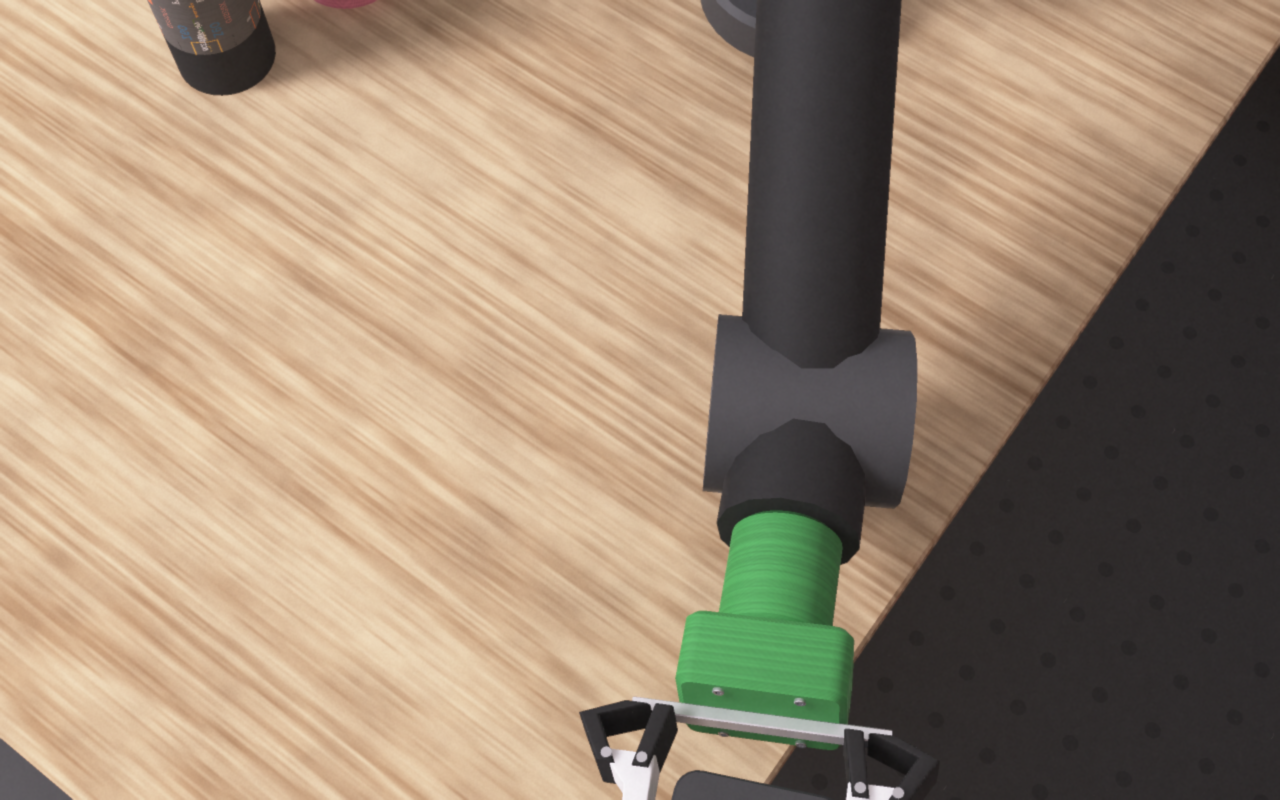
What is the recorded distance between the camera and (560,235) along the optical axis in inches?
34.36

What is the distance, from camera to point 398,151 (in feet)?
2.941

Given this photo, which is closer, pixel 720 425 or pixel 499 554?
pixel 720 425

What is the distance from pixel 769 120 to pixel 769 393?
124 mm

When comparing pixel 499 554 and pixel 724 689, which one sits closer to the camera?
pixel 724 689

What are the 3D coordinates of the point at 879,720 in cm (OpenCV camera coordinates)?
(21.8, 29.2, 137.9)

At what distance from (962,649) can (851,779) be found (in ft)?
2.725

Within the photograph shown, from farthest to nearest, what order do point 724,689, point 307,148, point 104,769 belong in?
1. point 307,148
2. point 104,769
3. point 724,689

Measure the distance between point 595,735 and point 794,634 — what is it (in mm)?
93

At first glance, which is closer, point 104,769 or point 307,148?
point 104,769

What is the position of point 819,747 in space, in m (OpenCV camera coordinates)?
(0.078, 0.151, 0.658)

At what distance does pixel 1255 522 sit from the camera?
1.459 m

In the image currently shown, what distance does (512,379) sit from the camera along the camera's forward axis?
83.5 cm

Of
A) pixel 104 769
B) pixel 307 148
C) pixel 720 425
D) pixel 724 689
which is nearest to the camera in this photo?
pixel 724 689

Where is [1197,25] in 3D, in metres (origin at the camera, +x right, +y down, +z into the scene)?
(0.345, -0.232, 0.935)

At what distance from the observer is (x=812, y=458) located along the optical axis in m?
0.677

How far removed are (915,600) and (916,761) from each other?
0.829 metres

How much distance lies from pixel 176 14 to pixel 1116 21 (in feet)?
1.843

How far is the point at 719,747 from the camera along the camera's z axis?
75.1 centimetres

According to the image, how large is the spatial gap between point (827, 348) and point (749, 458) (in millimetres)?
62

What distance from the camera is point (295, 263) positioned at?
865 millimetres

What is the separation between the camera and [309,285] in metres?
0.859

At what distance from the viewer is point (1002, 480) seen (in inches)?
58.13
